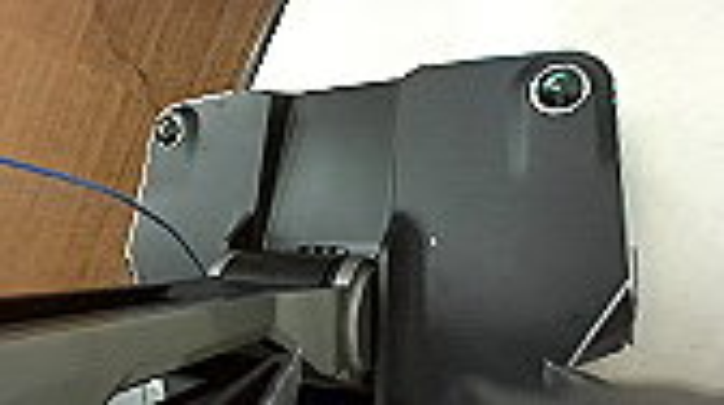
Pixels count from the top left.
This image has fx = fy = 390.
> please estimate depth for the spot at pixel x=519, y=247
That's 38.9 centimeters.
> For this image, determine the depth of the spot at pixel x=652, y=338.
Looks like 57.1 centimeters.
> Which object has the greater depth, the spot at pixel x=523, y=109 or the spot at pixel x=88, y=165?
The more distant is the spot at pixel x=88, y=165.
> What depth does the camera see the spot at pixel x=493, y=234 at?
That's 39.8 centimeters.
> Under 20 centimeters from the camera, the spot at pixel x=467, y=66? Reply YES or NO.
NO
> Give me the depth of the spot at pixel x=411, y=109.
Estimated at 45.4 centimeters.
